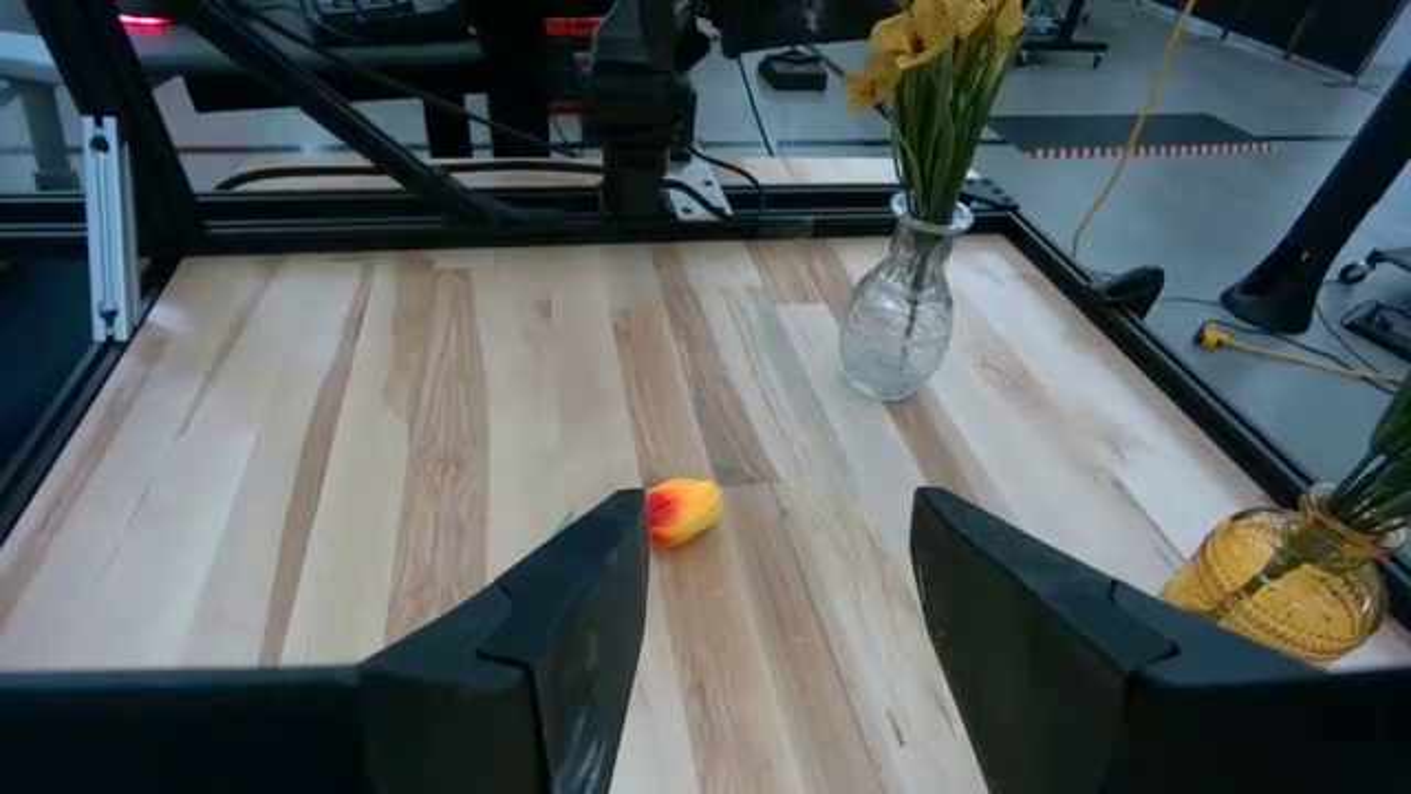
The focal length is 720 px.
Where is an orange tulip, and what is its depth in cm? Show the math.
Location: (684, 499)
Opposite edges: (684, 479), (684, 541)
Apparent size = 541 - 479 = 62 px
True size ~ 3.3 cm
Distance from the camera = focal length * true size / apparent size = 720 * 3.3 / 62 = 38.3 cm
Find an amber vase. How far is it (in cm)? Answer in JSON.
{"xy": [1282, 576], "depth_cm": 24.8}
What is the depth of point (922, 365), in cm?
48.4
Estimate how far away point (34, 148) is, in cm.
104.7
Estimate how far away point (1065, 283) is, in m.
0.642
